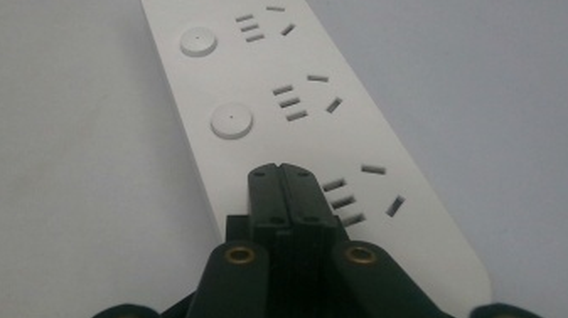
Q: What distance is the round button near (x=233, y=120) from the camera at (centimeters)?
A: 12.7 centimeters
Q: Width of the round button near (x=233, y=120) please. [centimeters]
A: 1.4 centimeters
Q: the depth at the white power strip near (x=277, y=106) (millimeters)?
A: 130 millimeters
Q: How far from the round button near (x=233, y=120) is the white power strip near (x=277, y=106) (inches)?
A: 0.7 inches
